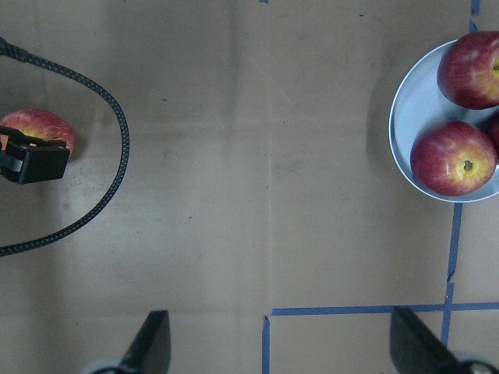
1. left or right of the jaws: the apple at [453, 155]
Right
2. vertical gripper-frame offset to the apple at [453, 155]? Round it. Spell it out.
Up seven centimetres
3. what's the forward distance to the apple at [453, 155] from the fingertips along the gripper's pointing direction
Round it. Spell it out.
Twenty-one centimetres
